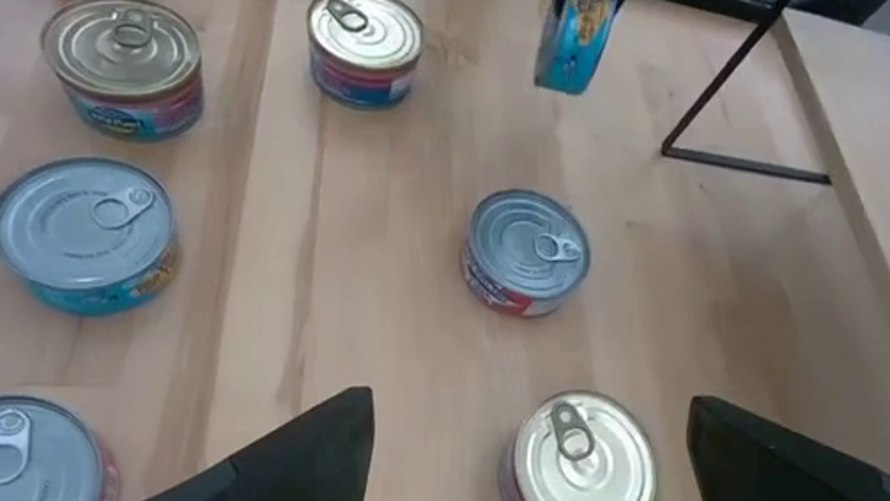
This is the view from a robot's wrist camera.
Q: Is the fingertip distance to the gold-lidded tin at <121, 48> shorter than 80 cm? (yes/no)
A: yes
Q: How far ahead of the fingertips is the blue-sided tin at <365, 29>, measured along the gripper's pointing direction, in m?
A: 0.363
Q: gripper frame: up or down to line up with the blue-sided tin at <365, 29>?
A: up
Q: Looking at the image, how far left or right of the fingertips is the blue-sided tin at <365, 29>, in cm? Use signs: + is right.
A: -9.8
